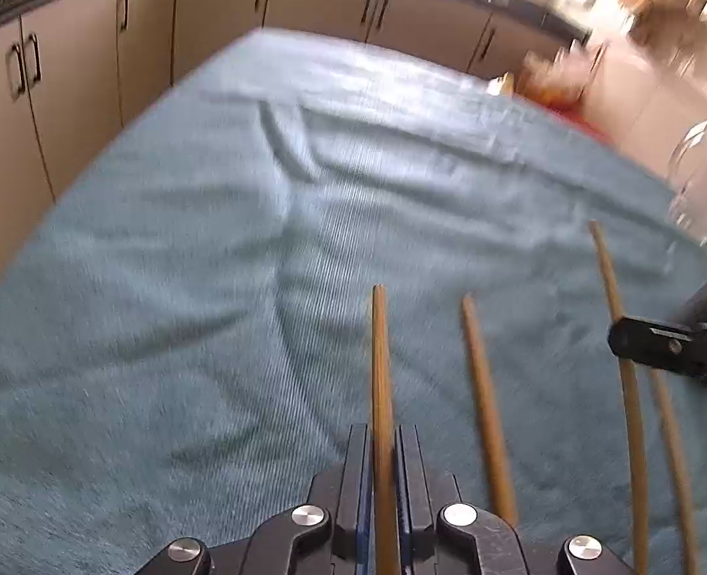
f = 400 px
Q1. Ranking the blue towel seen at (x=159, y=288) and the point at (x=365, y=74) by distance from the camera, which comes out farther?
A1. The point at (x=365, y=74)

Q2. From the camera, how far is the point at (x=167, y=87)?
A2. Around 52.5 in

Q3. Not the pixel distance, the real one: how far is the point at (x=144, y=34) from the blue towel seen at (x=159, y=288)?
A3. Around 52.9 in

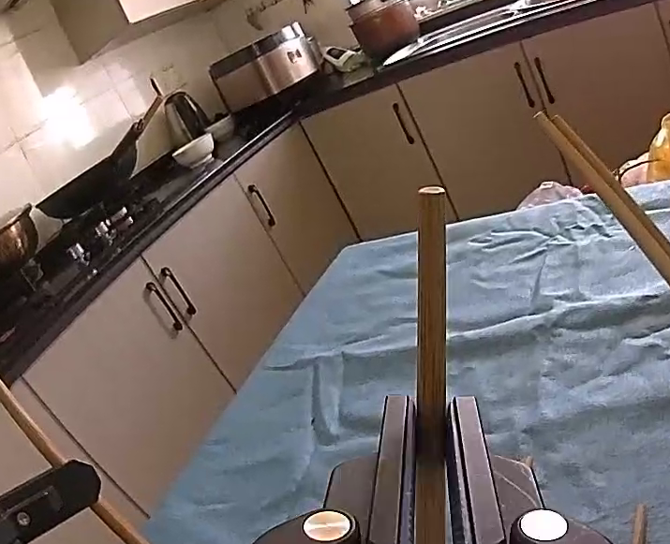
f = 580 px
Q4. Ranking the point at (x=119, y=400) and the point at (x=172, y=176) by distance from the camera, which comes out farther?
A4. The point at (x=172, y=176)

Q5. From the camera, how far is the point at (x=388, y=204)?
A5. Around 70.6 in

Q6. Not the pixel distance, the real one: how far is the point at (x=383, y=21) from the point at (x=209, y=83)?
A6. Around 31.0 in

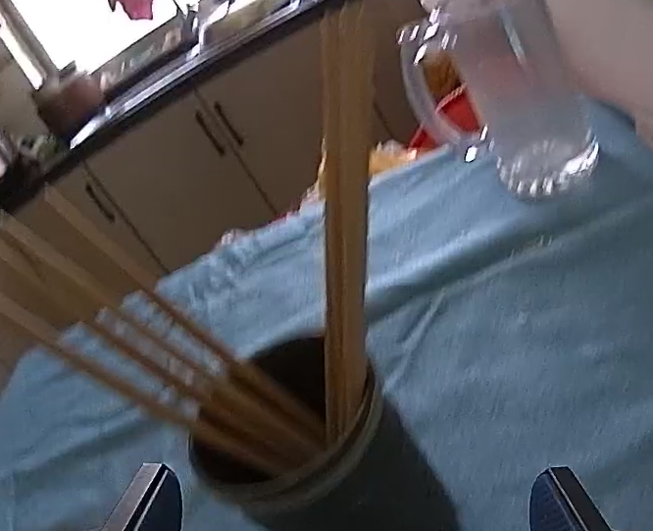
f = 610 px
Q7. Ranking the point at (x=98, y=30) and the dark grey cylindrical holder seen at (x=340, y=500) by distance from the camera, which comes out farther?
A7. The point at (x=98, y=30)

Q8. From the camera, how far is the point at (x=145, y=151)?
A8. Around 59.2 in

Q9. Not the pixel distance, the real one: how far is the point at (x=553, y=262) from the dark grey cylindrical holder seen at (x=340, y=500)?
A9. Around 9.0 in

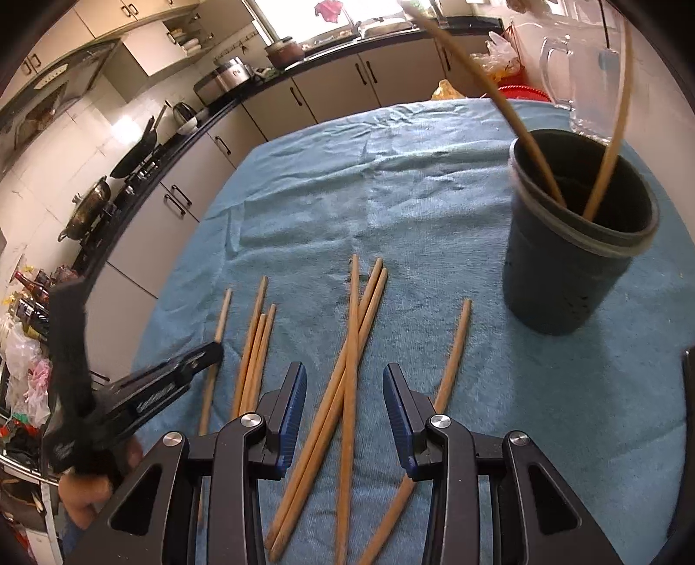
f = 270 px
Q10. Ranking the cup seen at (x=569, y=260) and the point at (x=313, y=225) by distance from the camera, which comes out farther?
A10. The point at (x=313, y=225)

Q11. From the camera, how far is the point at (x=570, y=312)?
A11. Around 4.2 in

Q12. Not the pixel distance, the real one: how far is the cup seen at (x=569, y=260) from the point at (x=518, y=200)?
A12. Around 1.4 in

